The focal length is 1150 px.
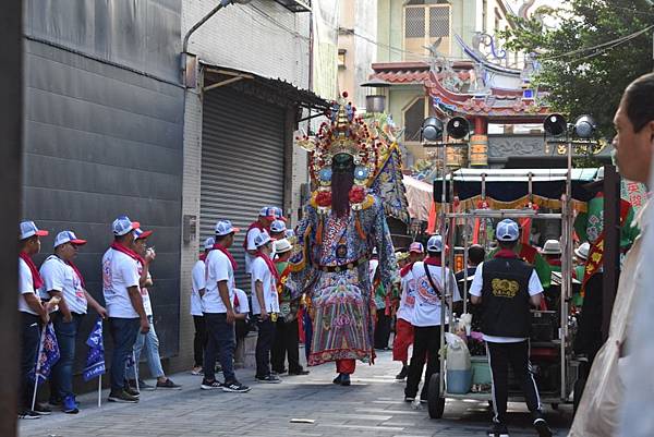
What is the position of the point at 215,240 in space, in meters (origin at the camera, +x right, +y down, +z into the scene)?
(-1.39, 0.27, 14.33)

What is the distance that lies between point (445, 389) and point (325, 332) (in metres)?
3.57

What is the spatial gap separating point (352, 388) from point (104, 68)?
4.96m

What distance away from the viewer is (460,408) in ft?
41.9

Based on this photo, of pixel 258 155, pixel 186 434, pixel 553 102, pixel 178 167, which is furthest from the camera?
pixel 553 102

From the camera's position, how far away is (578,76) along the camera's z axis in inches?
853

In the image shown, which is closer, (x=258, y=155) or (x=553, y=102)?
(x=258, y=155)

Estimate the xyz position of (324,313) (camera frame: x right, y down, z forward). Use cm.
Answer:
(-4, 122, 1483)

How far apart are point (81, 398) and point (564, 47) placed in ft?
41.2

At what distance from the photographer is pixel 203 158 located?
1670cm

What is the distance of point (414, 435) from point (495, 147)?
2409 centimetres

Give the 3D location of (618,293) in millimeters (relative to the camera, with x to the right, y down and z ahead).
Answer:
(863, 223, 3406)

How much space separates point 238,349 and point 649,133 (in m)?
13.6

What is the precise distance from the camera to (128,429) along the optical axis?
10.7 m

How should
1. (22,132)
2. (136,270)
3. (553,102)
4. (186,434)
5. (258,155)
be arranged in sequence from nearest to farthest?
1. (22,132)
2. (186,434)
3. (136,270)
4. (258,155)
5. (553,102)

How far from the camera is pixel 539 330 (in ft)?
37.2

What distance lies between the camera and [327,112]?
54.9 ft

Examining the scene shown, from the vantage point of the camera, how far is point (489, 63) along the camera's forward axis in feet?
110

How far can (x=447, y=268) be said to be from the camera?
12070mm

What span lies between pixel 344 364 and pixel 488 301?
4501mm

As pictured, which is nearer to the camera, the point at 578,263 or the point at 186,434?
the point at 186,434

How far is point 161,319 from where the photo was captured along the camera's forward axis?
14914 mm

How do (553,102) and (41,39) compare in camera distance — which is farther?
(553,102)
